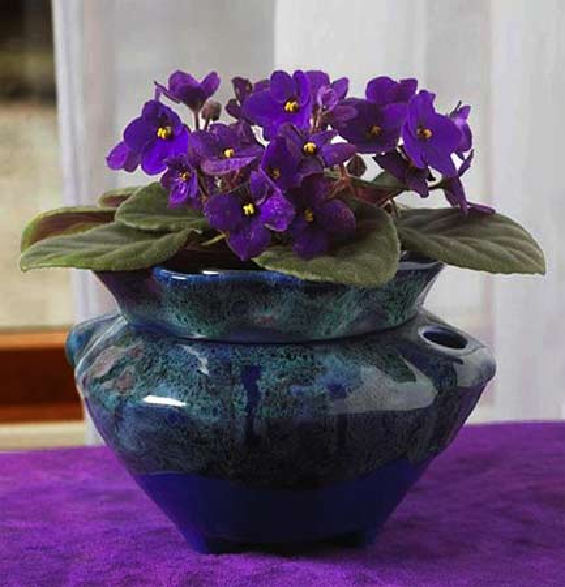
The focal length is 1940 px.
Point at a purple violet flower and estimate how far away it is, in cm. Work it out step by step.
Pixel: (251, 215)
Opposite edges: (219, 230), (283, 197)
Size in the image = √((283 − 219)² + (230 − 197)²) = 72 px
True size ≈ 2.8 cm
Distance = focal length × true size / size in the image = 1940 × 2.8 / 72 = 75.4 cm
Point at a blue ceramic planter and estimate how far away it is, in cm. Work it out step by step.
Pixel: (275, 398)
Opposite edges: (80, 390), (471, 406)
Size in the image = √((471 − 80)² + (406 − 390)²) = 391 px
True size ≈ 16.2 cm
Distance = focal length × true size / size in the image = 1940 × 16.2 / 391 = 80.4 cm
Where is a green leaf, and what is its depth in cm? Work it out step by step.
Pixel: (105, 249)
Opposite edges: (21, 256), (185, 241)
Size in the image = √((185 − 21)² + (256 − 241)²) = 165 px
True size ≈ 6.8 cm
Distance = focal length × true size / size in the image = 1940 × 6.8 / 165 = 80.0 cm
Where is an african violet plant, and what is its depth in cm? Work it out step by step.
Pixel: (287, 188)
Opposite edges: (25, 231), (514, 223)
Size in the image = √((514 − 25)² + (231 − 223)²) = 489 px
True size ≈ 20.0 cm
Distance = focal length × true size / size in the image = 1940 × 20.0 / 489 = 79.3 cm
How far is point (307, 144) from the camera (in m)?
0.774
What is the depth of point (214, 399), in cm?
78.7
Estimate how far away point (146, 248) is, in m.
0.791
